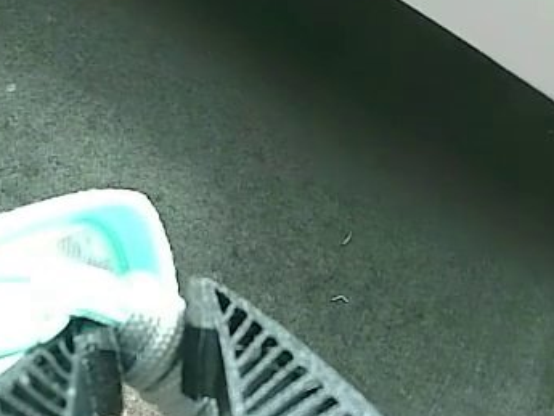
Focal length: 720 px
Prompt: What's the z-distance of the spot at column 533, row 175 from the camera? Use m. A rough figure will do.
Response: The spot at column 533, row 175 is at a depth of 0.35 m.

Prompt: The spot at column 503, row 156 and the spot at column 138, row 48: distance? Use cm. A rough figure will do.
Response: distance from the spot at column 503, row 156 to the spot at column 138, row 48 is roughly 18 cm

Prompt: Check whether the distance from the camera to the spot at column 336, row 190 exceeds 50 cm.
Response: No

